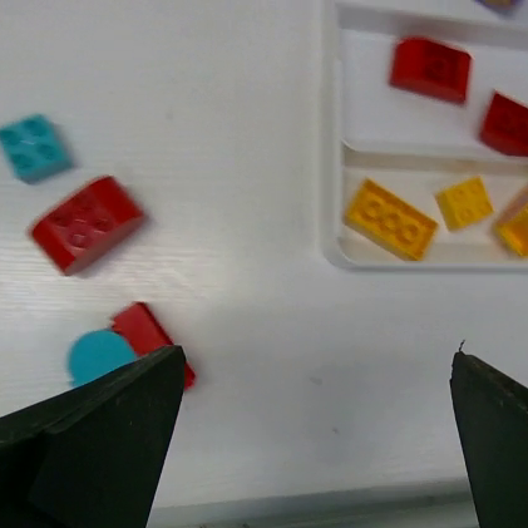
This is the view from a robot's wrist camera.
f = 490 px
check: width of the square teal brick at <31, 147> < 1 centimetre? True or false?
false
